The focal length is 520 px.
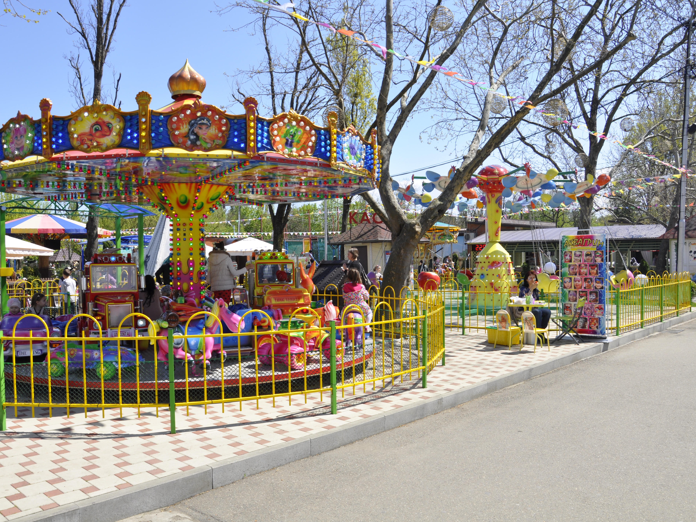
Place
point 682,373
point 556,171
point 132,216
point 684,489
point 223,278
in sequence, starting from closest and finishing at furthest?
point 684,489
point 682,373
point 223,278
point 556,171
point 132,216

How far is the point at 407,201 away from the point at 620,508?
13289mm

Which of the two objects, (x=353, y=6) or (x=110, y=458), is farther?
(x=353, y=6)

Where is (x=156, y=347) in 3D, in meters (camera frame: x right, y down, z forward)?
(-2.65, 1.19, 7.17)

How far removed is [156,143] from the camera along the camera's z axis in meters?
7.20

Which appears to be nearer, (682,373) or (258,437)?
(258,437)

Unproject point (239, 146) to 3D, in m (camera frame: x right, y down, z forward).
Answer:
(-1.54, -1.62, 7.37)

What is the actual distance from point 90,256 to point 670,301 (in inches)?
695

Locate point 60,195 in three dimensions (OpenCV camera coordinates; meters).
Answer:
(-7.21, -1.64, 12.91)

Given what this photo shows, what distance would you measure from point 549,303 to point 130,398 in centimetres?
949

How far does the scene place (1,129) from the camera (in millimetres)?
7867

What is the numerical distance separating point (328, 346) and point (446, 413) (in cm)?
230

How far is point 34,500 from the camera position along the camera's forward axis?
4030mm

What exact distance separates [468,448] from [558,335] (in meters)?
7.49

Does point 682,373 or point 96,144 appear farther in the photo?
point 682,373

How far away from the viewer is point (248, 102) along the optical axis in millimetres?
7328

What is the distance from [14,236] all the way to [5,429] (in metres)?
29.6

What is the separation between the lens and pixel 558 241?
36.0 meters

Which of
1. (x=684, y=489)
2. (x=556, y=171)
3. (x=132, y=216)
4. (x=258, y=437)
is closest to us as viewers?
(x=684, y=489)

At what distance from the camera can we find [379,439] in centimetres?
592

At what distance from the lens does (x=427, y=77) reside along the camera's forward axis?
12.9m

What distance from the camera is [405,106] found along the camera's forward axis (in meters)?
13.7

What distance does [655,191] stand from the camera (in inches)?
1200
